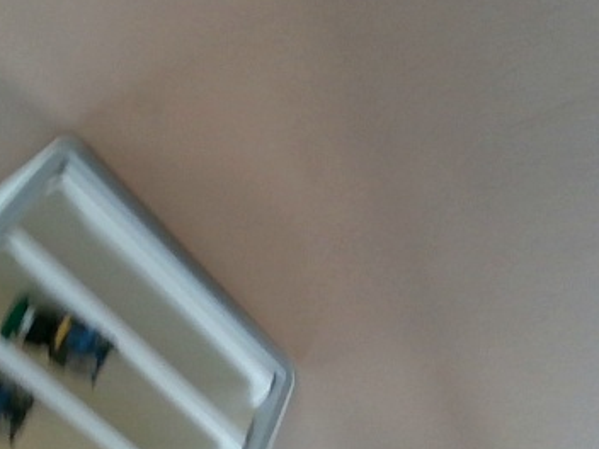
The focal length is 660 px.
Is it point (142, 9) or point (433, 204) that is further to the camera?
point (433, 204)

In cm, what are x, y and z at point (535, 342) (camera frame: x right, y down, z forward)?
(15.6, 8.0, 45.6)

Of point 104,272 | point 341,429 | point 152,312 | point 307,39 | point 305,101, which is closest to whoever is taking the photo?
point 307,39

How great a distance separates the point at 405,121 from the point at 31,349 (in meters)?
0.311

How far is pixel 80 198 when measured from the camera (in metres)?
0.473

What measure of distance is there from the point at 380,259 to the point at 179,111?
0.543 ft

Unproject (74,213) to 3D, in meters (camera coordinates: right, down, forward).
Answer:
(-0.169, -0.008, 0.479)

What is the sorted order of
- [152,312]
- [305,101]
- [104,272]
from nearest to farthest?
[305,101] → [104,272] → [152,312]

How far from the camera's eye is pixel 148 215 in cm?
50.3

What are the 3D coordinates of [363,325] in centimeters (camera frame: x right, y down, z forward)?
(4.7, 7.7, 50.7)

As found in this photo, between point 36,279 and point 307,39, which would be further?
point 36,279

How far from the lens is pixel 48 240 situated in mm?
465

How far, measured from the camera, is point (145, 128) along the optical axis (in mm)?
442

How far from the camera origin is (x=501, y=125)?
14.02 inches

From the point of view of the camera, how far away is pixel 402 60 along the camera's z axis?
0.350m

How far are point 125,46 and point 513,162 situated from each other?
0.236 meters

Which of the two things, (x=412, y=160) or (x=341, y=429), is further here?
(x=341, y=429)

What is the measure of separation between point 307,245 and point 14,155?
24.7cm

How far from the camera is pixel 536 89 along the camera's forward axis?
0.338m

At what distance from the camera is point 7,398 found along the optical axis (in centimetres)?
41.9

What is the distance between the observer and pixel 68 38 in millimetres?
411

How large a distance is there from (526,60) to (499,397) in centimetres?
27.8

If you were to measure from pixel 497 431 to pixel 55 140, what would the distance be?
414 millimetres
